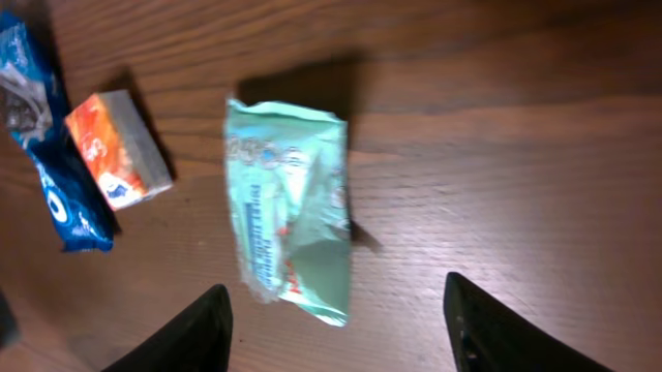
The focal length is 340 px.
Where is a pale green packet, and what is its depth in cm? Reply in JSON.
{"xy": [286, 138], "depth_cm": 15.2}
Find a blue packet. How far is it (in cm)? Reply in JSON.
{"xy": [33, 101], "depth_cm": 24.5}
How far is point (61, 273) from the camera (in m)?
0.38
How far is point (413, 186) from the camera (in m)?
0.17
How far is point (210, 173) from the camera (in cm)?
22.8
